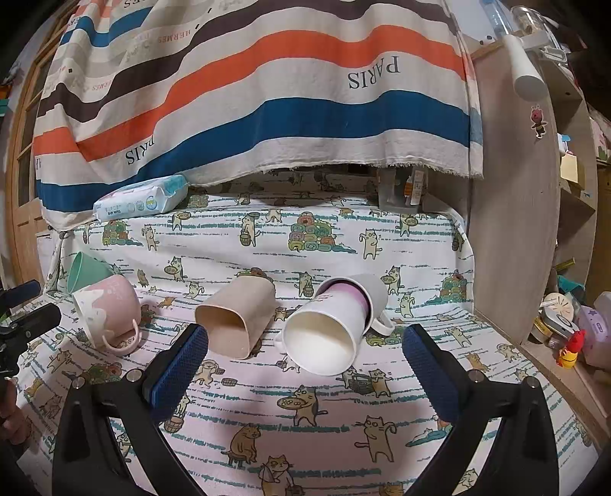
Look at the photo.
distance from camera to the paper cup @ [332, 332] - 10.4 inches
point-to-point distance the white mug @ [376, 301]–the paper cup @ [332, 332] - 2.9 inches
the white mug @ [376, 301] range from camera - 11.6 inches
distance the spot at pixel [201, 188] to the spot at pixel [185, 348] - 18.9 inches
